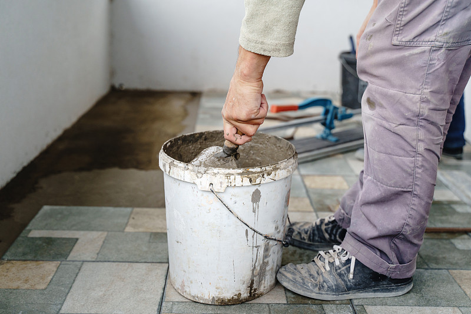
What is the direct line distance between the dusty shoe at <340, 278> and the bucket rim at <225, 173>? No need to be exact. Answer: Around 0.4 m.
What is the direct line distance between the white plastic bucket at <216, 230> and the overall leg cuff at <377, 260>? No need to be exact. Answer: Around 0.4 m.
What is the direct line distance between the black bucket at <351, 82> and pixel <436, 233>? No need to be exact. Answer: Around 1.4 m.
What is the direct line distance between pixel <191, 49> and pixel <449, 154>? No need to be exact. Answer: Around 1.9 m.
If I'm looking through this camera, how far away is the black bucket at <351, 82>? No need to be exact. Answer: Around 2.9 m.
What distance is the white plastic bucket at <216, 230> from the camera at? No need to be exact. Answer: Around 1.3 m.
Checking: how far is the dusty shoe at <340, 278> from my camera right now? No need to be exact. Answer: Around 1.4 m.
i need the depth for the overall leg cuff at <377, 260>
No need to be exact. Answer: Around 1.4 m.
